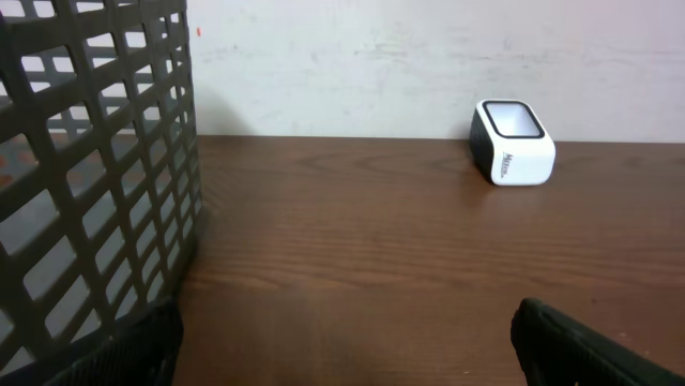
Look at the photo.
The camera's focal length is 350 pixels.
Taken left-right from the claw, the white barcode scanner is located 8.7 in to the right.
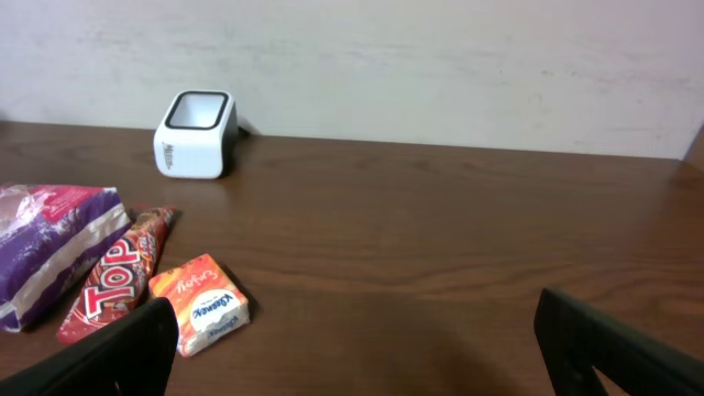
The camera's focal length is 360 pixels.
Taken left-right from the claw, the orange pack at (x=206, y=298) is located 4.2 in to the left.
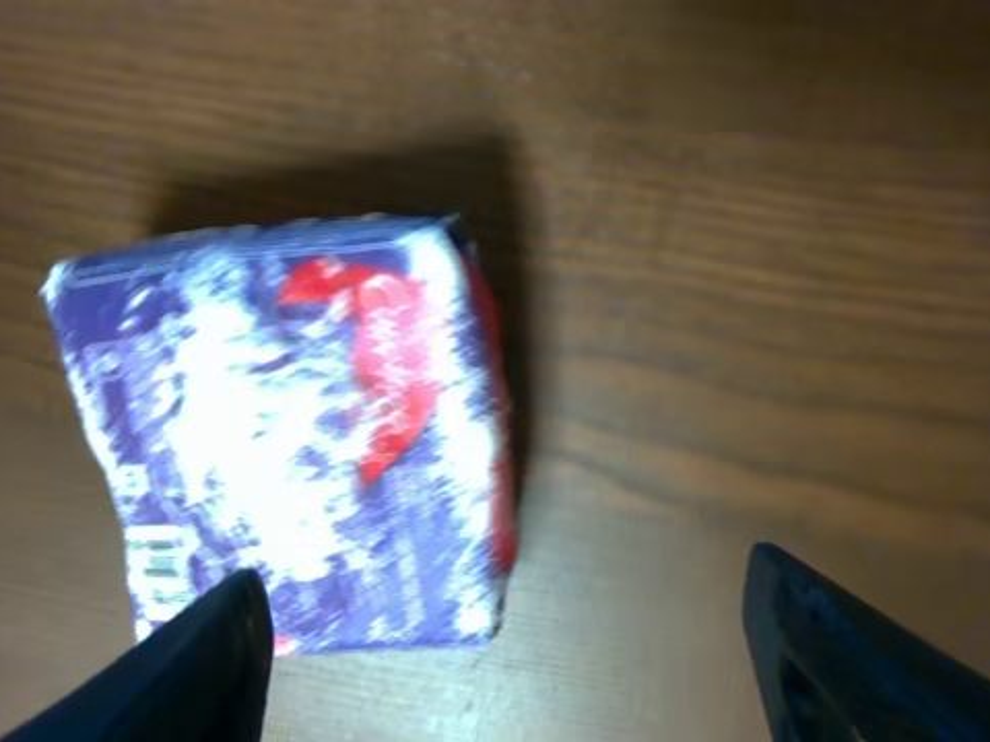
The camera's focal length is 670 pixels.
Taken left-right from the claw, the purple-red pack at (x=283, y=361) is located 2.1 in to the left.
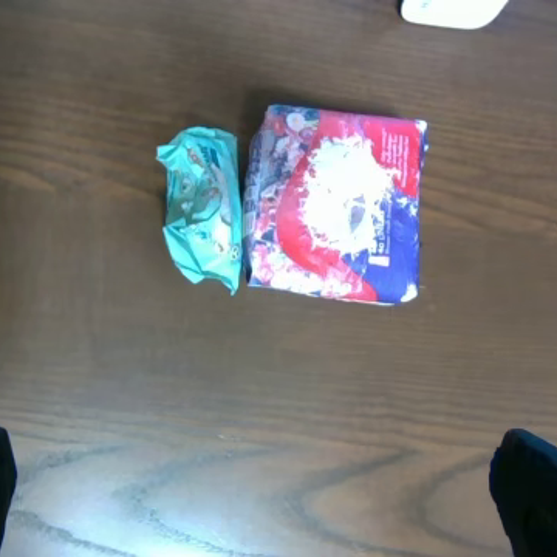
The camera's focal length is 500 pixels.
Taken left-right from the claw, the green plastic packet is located 1.2 in to the left.
